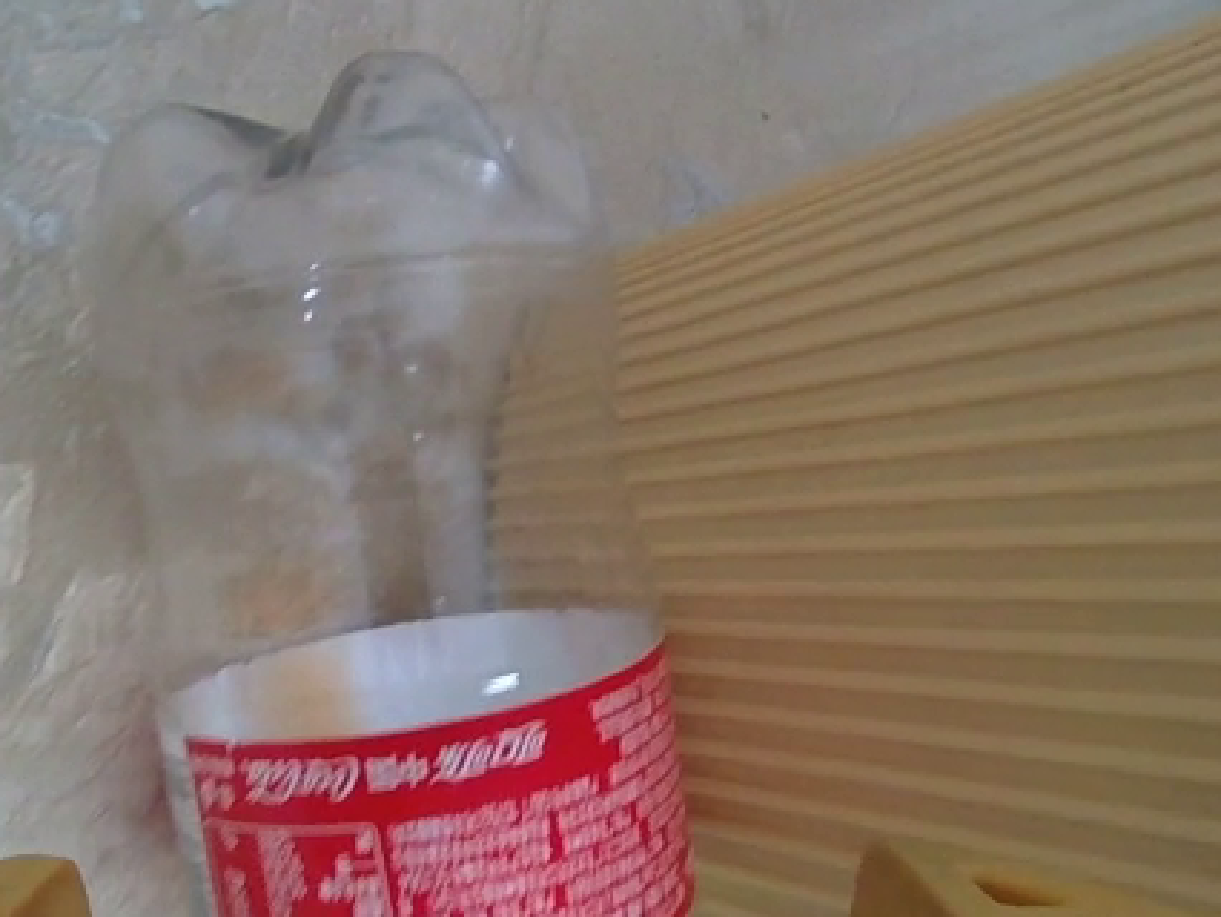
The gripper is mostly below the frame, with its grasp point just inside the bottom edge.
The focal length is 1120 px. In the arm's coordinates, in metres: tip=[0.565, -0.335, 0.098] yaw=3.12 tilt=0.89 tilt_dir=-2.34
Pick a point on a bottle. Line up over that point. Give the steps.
Bottle: at (408, 752)
Spot straight below the gripper: (322, 857)
Gap right in the picture ≈ 0.004 m
Gap up in the picture ≈ 0.010 m
Picture right, in the arm's axes = (cos(yaw), sin(yaw)) = (cos(3.12), sin(3.12)) = (-1.000, 0.022)
Picture up, in the arm's axes = (-sin(yaw), cos(yaw)) = (-0.022, -1.000)
Move = gap right * picture right + gap up * picture up = 0.004 * (-1.000, 0.022) + 0.010 * (-0.022, -1.000) = (-0.004, -0.010) m
Target = tip + move = (0.565, -0.335) + (-0.004, -0.010) = (0.561, -0.345) m
Distance to move = sqrt((-0.004)^2 + (-0.010)^2) = 0.011 m
Lined up before the move (within 0.02 m)? 0.011 < 0.02, so yes
